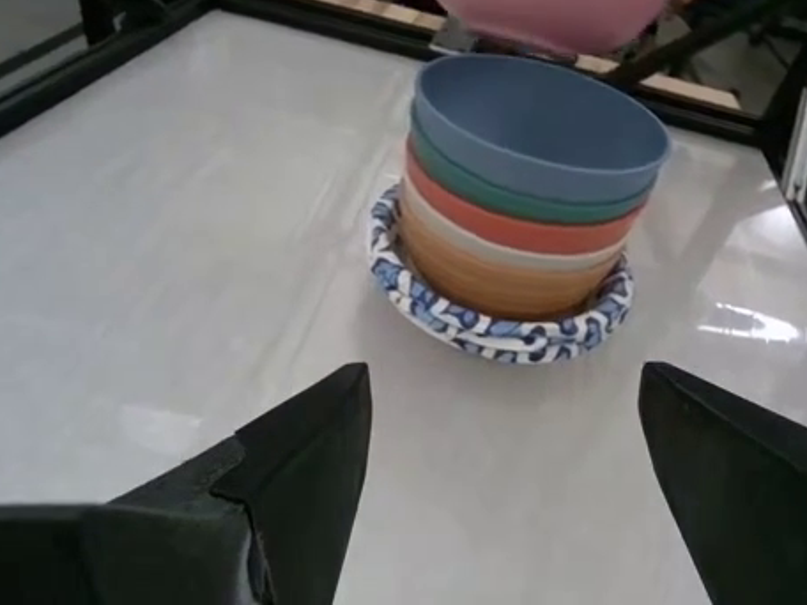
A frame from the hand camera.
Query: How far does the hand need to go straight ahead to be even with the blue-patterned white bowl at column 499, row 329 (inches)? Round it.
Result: 8
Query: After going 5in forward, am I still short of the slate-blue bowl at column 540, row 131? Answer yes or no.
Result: yes
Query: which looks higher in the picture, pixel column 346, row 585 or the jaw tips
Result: the jaw tips
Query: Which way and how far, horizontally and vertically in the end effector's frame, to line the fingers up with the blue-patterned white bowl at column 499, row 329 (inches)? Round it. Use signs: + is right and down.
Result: 1, 3
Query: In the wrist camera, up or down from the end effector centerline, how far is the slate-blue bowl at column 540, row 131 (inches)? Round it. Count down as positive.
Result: -1
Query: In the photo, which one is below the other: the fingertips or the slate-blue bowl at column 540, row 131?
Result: the fingertips
